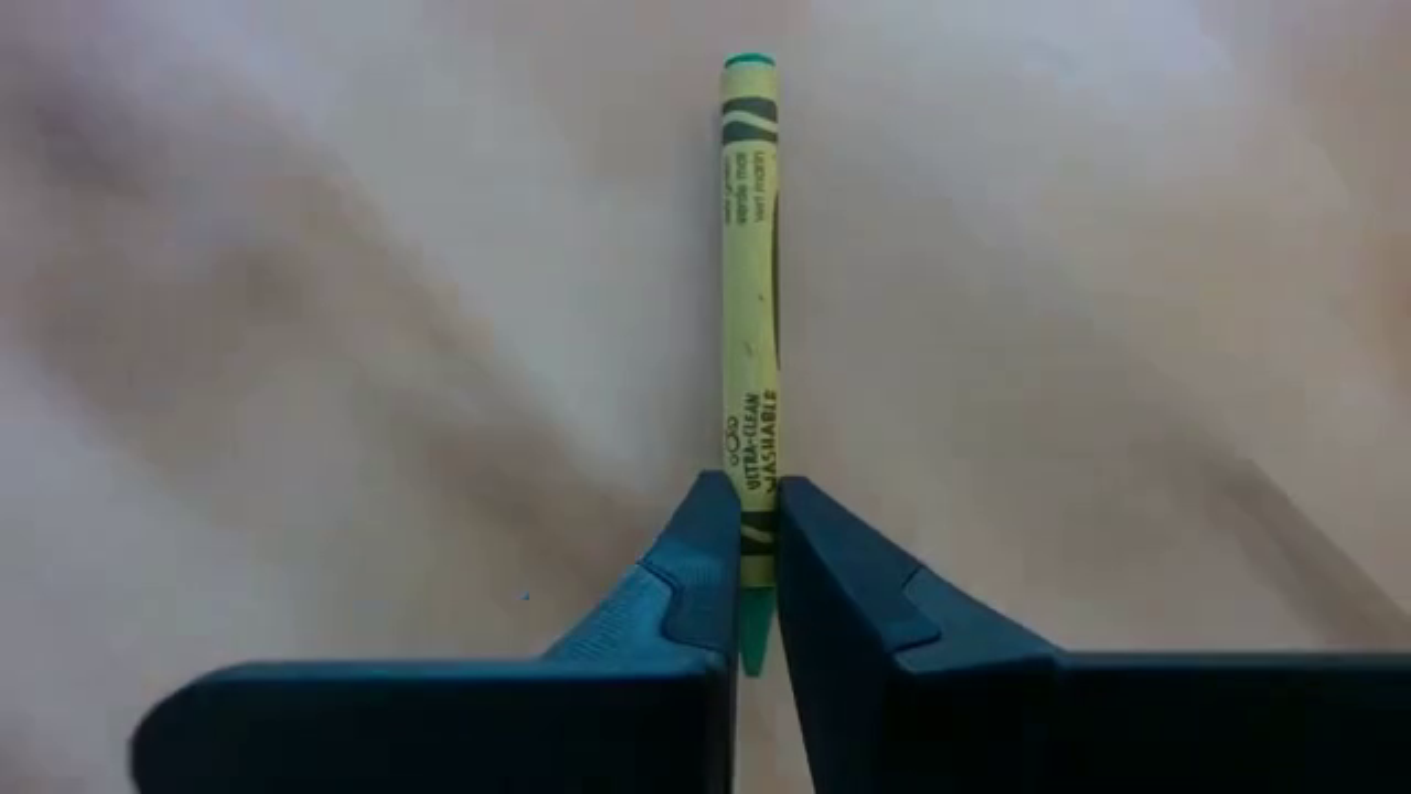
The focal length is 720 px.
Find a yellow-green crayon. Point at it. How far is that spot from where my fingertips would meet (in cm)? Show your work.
Where the fingertips would meet: at (774, 518), depth ≈ 10.9 cm
Yellow-green crayon: at (750, 287), depth ≈ 10.4 cm
Forward = object depth - fingertip depth = 10.4 - 10.9 = -0.5 cm
Right of the fingertips ≈ -0.4 cm
Down from the fingertips ≈ -3.4 cm
Straight-line distance = √(forward² + right² + down²) = √((-0.5)² + (-0.4)² + (-3.4)²) = 3.5 cm
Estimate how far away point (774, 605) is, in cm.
10.7
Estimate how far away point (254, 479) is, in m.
0.119
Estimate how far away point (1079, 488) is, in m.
0.118
